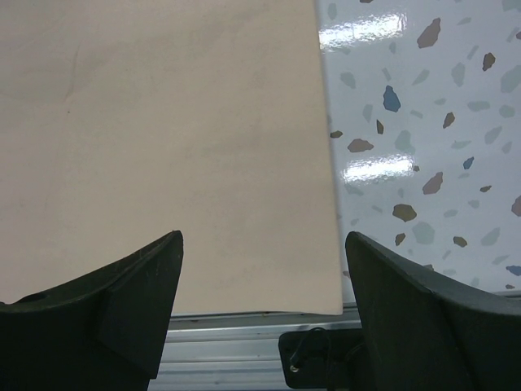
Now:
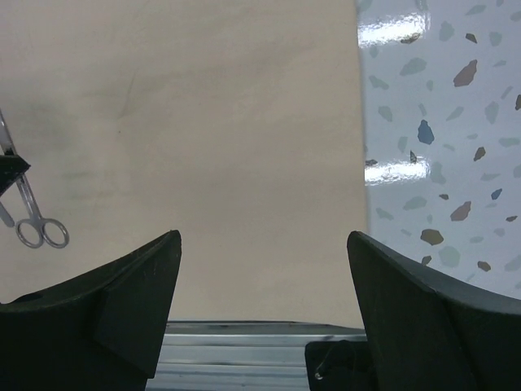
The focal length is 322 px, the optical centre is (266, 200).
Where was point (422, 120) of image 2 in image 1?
[387, 86]
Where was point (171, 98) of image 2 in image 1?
[121, 72]
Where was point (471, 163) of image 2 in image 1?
[441, 130]
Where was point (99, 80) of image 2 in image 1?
[43, 55]
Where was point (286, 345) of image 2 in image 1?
[259, 338]
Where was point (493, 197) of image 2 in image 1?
[465, 167]
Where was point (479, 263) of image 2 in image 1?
[455, 239]
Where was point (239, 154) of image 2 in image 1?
[197, 131]
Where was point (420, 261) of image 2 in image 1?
[394, 239]
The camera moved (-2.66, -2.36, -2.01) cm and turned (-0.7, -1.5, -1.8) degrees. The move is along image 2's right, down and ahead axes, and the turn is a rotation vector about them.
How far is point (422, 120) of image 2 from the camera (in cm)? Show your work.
In image 1: (387, 86)
Lens distortion: small
Without the rotation = (387, 86) rotated by (0.7, 1.5, 1.8) degrees = (401, 84)
Disparity in y = 84 - 120 = -36 px
Pixels from centre = 84 - 200 = -116 px
Depth = (focal length × move down - pixels from centre × move ahead) / disparity = (322 × (-2.36) - (-116) × (-2.01)) / (-36) = (-759.92 - 233.16) / (-36) = -993.08 / (-36) = 27.6 cm
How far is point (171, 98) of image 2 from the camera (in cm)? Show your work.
In image 1: (121, 72)
Lens distortion: small
Without the rotation = (121, 72) rotated by (0.7, 1.5, 1.8) degrees = (134, 65)
Disparity in x = 134 - 171 = -37 px
Pixels from centre = 134 - 266 = -132 px
Depth = (focal length × move right - pixels from centre × move ahead) / disparity = (322 × (-2.66) - (-132) × (-2.01)) / (-37) = (-856.52 - 265.32) / (-37) = -1121.84 / (-37) = 30.3 cm
